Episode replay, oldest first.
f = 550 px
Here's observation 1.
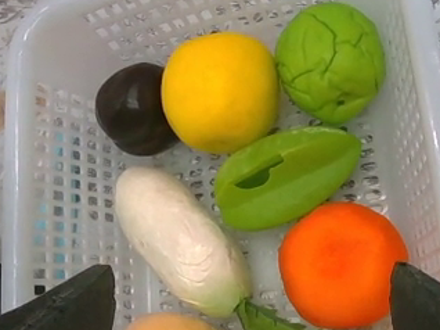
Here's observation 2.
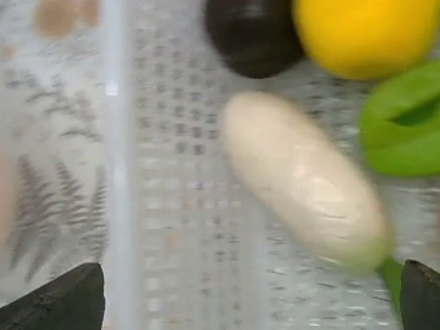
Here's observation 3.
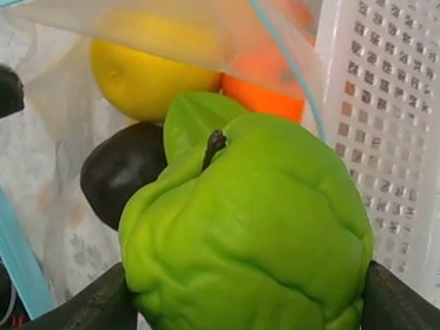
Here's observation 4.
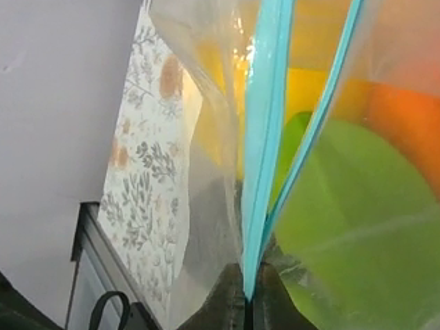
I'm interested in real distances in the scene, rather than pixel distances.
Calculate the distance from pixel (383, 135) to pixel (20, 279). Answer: Approx. 66.1 centimetres.
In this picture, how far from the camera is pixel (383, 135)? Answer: Approx. 23.0 centimetres.
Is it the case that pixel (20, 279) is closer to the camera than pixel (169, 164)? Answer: No.
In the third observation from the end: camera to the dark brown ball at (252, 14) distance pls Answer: Approx. 29.7 centimetres.
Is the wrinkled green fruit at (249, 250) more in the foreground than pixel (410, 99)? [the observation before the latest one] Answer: Yes.
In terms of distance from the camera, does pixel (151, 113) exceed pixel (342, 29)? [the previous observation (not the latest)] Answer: Yes.
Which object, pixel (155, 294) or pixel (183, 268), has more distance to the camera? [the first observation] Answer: Pixel (155, 294).
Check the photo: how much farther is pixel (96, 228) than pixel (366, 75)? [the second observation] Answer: Approx. 11.5 centimetres.
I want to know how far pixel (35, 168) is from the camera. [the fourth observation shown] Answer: Approx. 71.1 centimetres.
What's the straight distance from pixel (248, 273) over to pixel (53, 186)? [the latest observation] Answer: Approx. 65.1 centimetres.
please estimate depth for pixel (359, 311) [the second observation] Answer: Approx. 31.6 centimetres.
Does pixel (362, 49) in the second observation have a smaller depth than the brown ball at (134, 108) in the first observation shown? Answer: Yes.
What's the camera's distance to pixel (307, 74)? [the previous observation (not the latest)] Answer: Approx. 25.9 centimetres.
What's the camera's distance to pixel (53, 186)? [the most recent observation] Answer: Approx. 73.3 centimetres.
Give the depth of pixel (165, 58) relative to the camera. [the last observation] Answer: Approx. 57.9 centimetres.
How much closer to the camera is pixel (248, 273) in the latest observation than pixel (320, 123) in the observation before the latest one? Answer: 13.9 centimetres.
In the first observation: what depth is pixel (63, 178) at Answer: Approx. 37.3 centimetres.
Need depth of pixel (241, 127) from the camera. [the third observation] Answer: Approx. 13.4 centimetres.
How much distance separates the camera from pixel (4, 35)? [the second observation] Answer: Approx. 45.4 centimetres.
